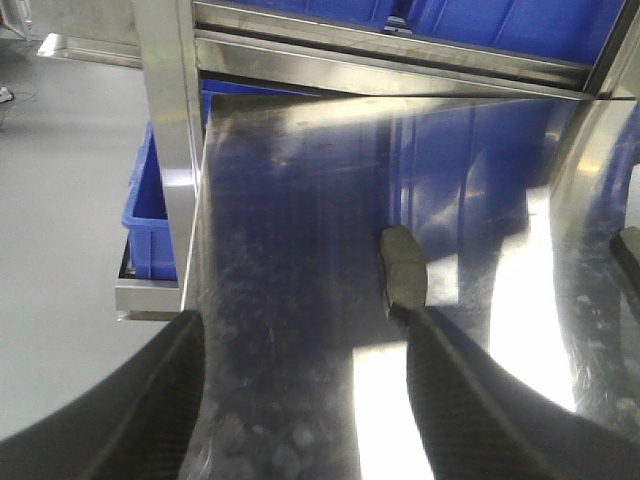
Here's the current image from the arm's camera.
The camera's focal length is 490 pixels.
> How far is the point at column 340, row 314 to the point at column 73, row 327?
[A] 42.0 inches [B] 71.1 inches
A
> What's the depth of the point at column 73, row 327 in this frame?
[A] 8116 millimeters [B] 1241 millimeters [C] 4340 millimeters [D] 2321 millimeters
B
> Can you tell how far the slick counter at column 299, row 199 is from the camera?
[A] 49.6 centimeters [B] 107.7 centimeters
A
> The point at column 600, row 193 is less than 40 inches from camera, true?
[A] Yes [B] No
A
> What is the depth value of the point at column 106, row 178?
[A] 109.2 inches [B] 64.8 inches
B
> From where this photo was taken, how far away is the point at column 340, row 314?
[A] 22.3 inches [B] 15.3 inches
B
